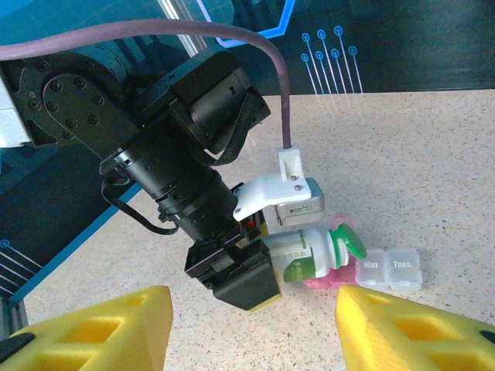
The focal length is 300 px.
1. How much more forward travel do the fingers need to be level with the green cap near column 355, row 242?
17 centimetres
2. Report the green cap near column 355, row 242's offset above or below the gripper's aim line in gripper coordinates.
10 centimetres down
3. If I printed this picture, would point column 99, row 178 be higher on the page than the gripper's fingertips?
yes
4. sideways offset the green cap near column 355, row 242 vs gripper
10 centimetres to the right
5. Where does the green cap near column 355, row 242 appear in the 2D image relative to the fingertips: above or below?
above
